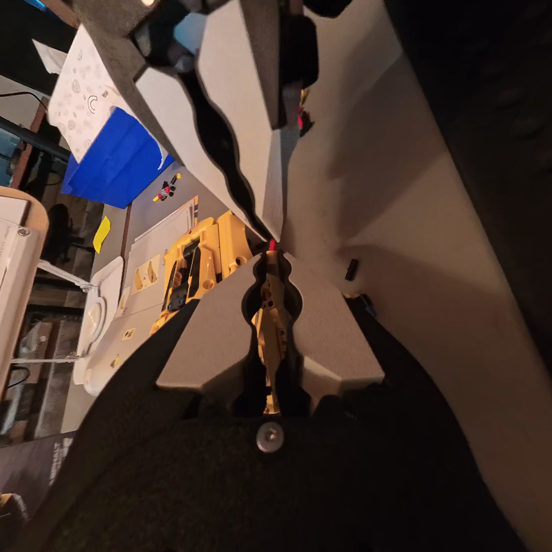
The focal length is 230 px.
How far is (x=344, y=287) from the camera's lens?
0.172 m

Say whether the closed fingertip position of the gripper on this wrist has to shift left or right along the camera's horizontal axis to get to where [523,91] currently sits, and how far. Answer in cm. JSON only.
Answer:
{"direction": "right", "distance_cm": 12.6}

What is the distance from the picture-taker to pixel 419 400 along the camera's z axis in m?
0.060

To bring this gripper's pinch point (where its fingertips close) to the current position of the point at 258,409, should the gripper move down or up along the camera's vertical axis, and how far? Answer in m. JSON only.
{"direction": "down", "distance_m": 0.098}

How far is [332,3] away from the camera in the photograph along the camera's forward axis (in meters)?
0.134

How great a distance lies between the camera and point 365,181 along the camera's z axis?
0.593 ft

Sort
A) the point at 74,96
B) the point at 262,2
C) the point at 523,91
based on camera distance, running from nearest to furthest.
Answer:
the point at 262,2
the point at 523,91
the point at 74,96

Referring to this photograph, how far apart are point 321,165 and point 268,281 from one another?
0.383ft

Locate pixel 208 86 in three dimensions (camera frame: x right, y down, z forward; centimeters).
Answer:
(-2.9, -8.0, 9.8)

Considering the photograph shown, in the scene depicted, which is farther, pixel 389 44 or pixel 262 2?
pixel 389 44

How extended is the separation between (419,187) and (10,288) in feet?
1.519

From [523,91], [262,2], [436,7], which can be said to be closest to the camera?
[262,2]

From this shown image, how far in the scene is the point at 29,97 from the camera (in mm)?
3294

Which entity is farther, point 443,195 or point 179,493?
point 443,195

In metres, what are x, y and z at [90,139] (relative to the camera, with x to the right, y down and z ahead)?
(-0.341, -0.250, 0.426)

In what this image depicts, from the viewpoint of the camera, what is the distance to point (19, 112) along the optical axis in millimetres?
3220

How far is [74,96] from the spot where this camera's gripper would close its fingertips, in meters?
0.535

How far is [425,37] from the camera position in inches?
6.43

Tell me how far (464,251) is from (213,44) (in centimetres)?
15.9

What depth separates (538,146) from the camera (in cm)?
11.1

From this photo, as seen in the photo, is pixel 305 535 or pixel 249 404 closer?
pixel 305 535

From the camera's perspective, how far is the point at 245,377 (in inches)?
2.78

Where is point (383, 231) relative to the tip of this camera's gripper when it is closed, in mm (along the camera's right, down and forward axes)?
(76, -17, 11)

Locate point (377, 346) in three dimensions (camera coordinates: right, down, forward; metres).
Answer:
(0.033, 0.023, 0.075)

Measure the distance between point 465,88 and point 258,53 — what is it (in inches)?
5.28

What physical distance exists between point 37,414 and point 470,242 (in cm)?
418.6
